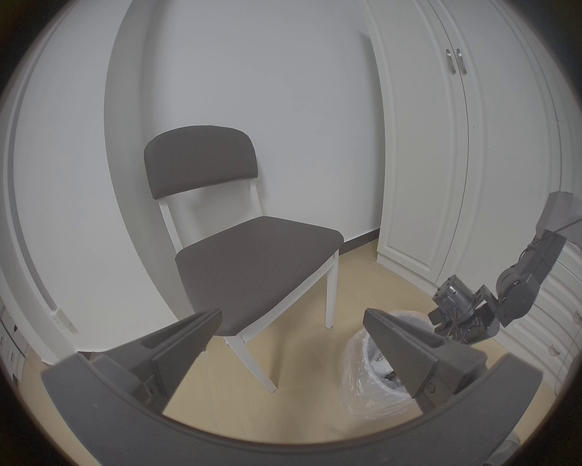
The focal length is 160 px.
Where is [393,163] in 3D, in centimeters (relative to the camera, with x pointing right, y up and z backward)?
(50.5, 35.0, -64.7)

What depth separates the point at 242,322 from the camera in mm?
207

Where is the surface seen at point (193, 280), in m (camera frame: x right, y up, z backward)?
(-0.201, -0.097, -0.287)

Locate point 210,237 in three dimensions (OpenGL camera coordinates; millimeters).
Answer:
(-265, -9, -486)

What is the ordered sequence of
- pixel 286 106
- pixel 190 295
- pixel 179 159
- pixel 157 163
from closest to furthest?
pixel 190 295
pixel 157 163
pixel 179 159
pixel 286 106

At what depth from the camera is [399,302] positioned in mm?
642

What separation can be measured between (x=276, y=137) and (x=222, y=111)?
260 millimetres

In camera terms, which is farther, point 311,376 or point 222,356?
point 222,356

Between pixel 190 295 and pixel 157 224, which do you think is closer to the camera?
pixel 190 295

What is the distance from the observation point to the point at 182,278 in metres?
0.31

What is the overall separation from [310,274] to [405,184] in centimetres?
67.8

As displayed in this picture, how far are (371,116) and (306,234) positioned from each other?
0.96m

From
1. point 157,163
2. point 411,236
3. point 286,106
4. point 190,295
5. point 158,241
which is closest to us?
point 190,295

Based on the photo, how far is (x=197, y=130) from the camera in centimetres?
40.0

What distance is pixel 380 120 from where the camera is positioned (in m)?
0.83

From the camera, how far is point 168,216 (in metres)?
0.40

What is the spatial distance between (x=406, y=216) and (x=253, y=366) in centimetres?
85.7

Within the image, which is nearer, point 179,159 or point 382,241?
point 179,159

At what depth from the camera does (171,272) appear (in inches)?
19.77

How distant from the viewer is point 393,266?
829mm

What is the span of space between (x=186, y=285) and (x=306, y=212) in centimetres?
67.8

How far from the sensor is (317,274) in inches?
14.95

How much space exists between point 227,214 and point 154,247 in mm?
330
